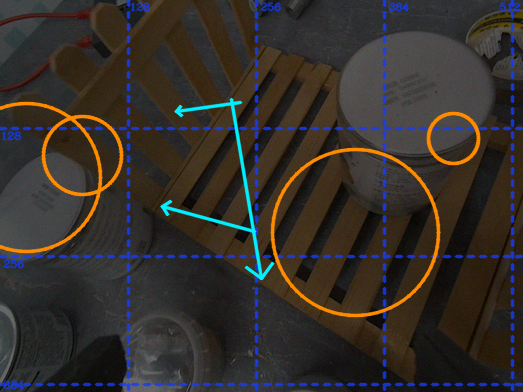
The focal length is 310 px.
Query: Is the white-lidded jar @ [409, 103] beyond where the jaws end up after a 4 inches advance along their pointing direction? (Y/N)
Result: Y.
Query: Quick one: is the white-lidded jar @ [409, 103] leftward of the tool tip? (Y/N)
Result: N.
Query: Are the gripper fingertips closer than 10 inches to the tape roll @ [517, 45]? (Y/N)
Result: N.
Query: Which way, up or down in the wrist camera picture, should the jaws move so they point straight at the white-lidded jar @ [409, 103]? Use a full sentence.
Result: In the wrist camera frame, the gripper points at the white-lidded jar @ [409, 103] by going up.
